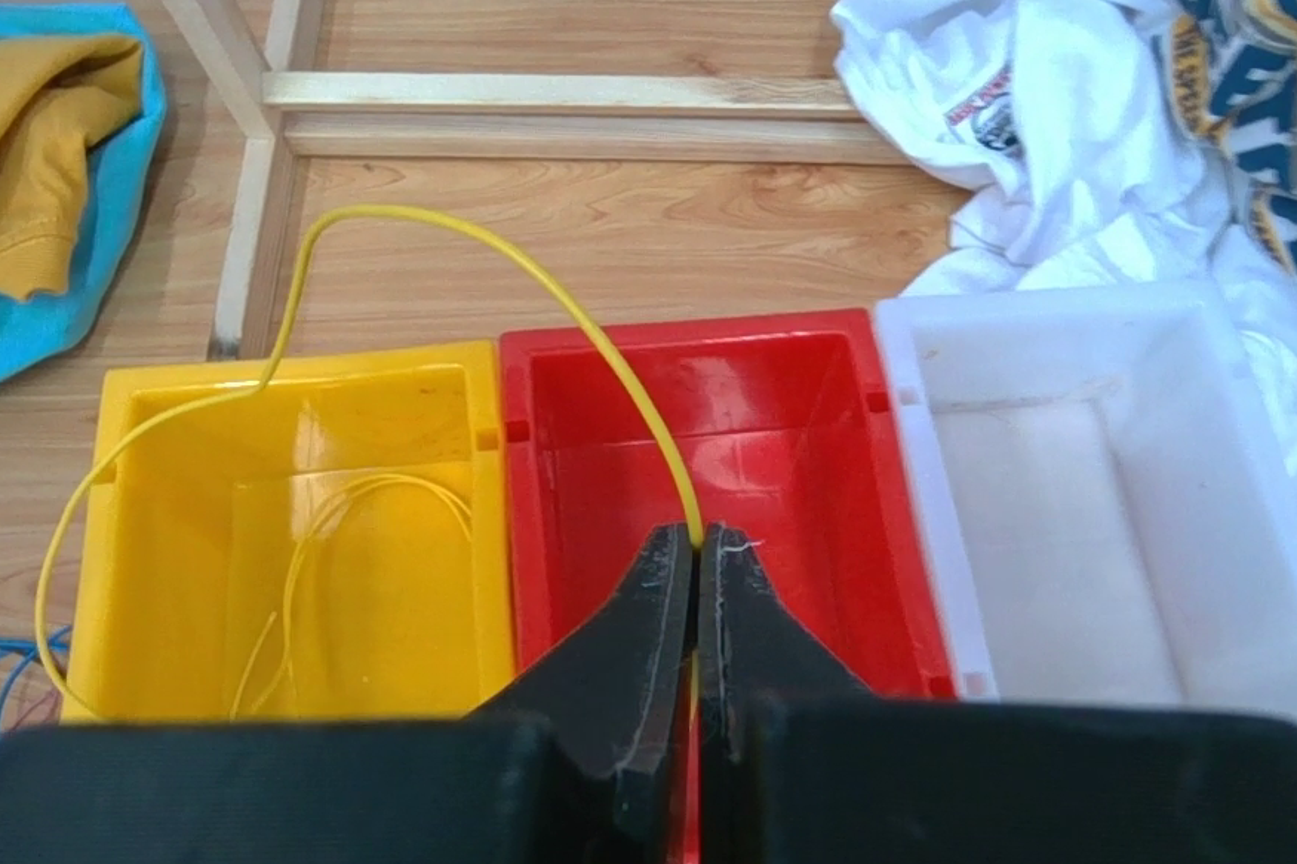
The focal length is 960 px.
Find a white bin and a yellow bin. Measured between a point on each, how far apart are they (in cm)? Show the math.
White bin: at (1070, 514), depth ≈ 36.9 cm
Yellow bin: at (289, 369), depth ≈ 29.5 cm
Offset across the image ≈ 27.5 cm
Depth offset = 36.9 − 29.5 = 7.4 cm
Distance = √(offset across the image² + depth offset²) = √(27.5² + 7.4²) = 28.5 cm
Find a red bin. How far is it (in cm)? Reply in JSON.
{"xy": [780, 427], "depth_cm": 37.3}
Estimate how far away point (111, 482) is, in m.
0.276
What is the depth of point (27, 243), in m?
0.334
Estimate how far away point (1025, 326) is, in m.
0.316
